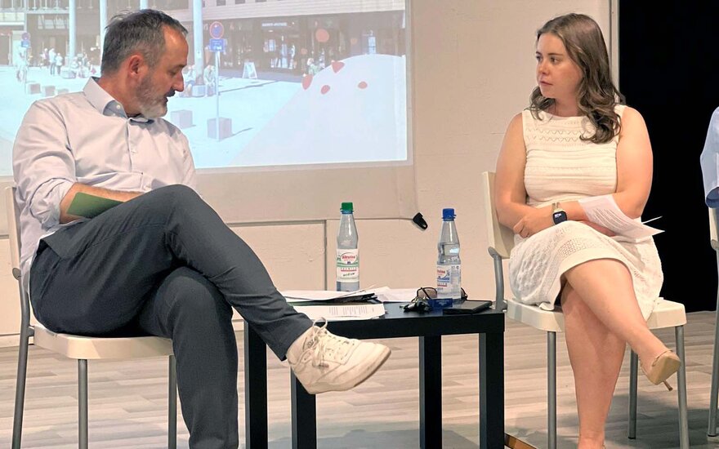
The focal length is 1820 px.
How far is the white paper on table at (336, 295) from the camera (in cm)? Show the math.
Opposite edges: (281, 294), (389, 290)
Physical size parallel to the image plane ≈ 28.4 cm
Size in the image = sqrt((389 - 281)^2 + (294 - 290)^2) = 108 px
Distance from the camera = focal length * physical size / size in the image = 1820 * 28.4 / 108 = 478.6 cm
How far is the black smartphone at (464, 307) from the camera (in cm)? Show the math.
Opposite edges: (443, 308), (490, 307)
Physical size parallel to the image plane ≈ 11.6 cm
Size in the image = sqrt((490 - 443)^2 + (308 - 307)^2) = 47 px
Distance from the camera = focal length * physical size / size in the image = 1820 * 11.6 / 47 = 449.2 cm
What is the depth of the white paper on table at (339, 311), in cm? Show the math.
Opposite edges: (297, 311), (385, 309)
Physical size parallel to the image plane ≈ 21.4 cm
Size in the image = sqrt((385 - 297)^2 + (311 - 309)^2) = 88 px
Distance from the camera = focal length * physical size / size in the image = 1820 * 21.4 / 88 = 442.6 cm
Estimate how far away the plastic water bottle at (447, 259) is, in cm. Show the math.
Opposite edges: (449, 208), (449, 298)
Physical size parallel to the image plane ≈ 24.0 cm
Size in the image = 298 - 208 = 90 px
Distance from the camera = focal length * physical size / size in the image = 1820 * 24.0 / 90 = 485.3 cm
